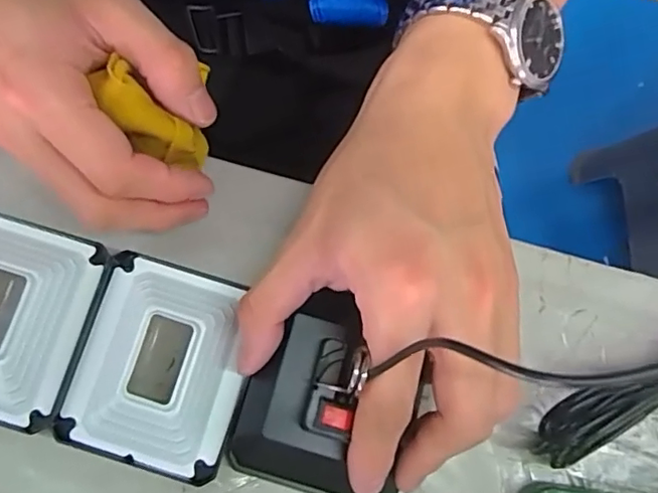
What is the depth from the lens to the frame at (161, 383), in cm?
23.6
